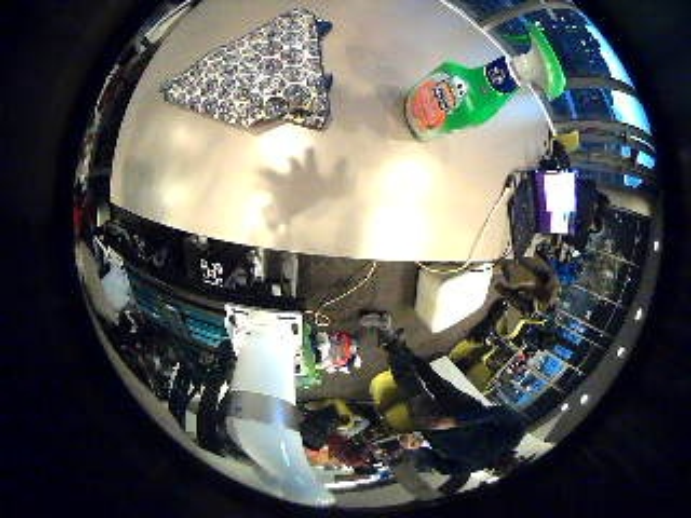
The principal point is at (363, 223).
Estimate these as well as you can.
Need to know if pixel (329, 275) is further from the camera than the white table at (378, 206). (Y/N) Y
